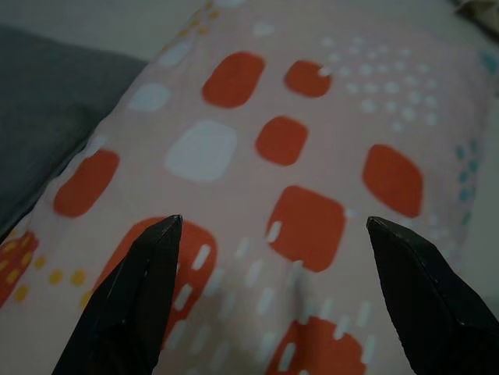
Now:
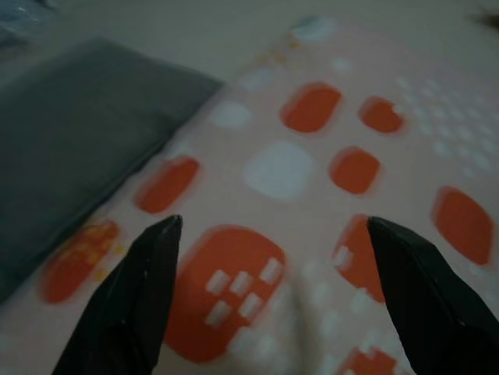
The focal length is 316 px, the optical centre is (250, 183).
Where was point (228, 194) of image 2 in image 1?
[152, 185]
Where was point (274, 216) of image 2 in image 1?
[202, 201]
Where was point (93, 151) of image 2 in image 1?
[10, 157]
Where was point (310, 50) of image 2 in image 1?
[232, 17]
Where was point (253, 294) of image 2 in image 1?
[187, 286]
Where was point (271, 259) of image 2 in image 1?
[203, 247]
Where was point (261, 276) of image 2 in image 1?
[194, 266]
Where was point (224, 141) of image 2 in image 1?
[145, 128]
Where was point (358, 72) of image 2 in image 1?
[282, 36]
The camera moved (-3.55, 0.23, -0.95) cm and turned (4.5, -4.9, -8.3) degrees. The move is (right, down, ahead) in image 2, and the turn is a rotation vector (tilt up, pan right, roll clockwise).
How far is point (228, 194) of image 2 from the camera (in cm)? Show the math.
In image 1: (152, 185)
Lens distortion: small
Without the rotation = (152, 185) rotated by (-4.5, 4.9, 8.3) degrees = (180, 198)
Disparity in x = 180 - 228 = -48 px
Pixels from centre = 180 - 250 = -70 px
Depth = (focal length * move right - pixels from centre * move ahead) / disparity = (316 * (-3.55) - (-70) * (-0.95)) / (-48) = (-1121.8 - 66.5) / (-48) = -1188.3 / (-48) = 24.8 cm
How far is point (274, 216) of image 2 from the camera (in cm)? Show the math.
In image 1: (202, 201)
Lens distortion: small
Without the rotation = (202, 201) rotated by (-4.5, 4.9, 8.3) degrees = (225, 221)
Disparity in x = 225 - 274 = -49 px
Pixels from centre = 225 - 250 = -25 px
Depth = (focal length * move right - pixels from centre * move ahead) / disparity = (316 * (-3.55) - (-25) * (-0.95)) / (-49) = (-1121.8 - 23.75) / (-49) = -1145.55 / (-49) = 23.4 cm
